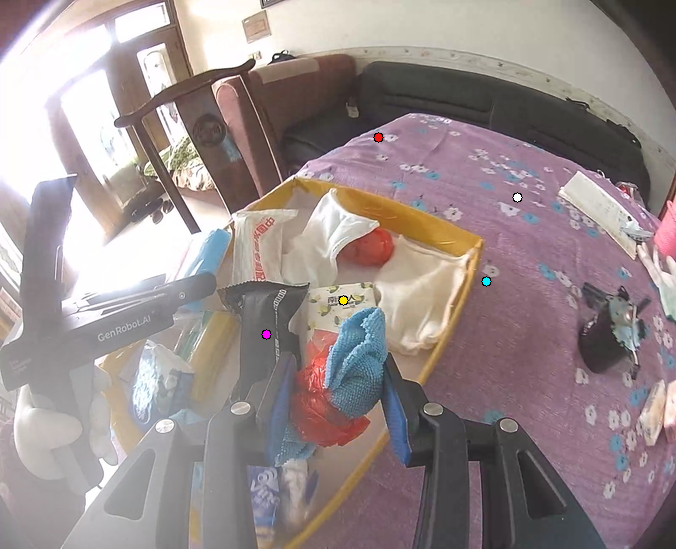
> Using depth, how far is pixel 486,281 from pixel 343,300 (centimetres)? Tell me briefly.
14.5 cm or so.
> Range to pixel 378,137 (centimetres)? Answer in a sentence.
It's about 43.7 cm away.
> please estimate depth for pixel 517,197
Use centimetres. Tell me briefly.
29.6 cm.
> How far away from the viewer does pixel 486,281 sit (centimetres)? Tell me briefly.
Somewhere near 22.2 cm.
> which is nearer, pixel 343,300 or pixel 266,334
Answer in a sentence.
That would be pixel 266,334.
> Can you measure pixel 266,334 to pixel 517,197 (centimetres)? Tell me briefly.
Roughly 38.1 cm.
